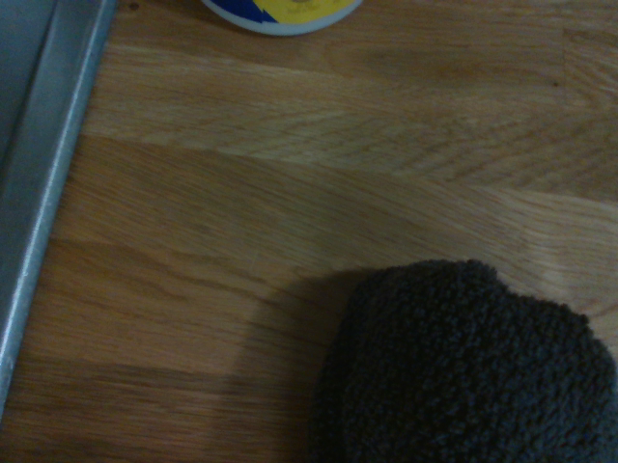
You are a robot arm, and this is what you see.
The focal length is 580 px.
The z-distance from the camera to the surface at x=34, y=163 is 0.246 meters.
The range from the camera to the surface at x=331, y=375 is 0.217 meters.
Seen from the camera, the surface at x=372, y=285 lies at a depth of 0.230 meters.
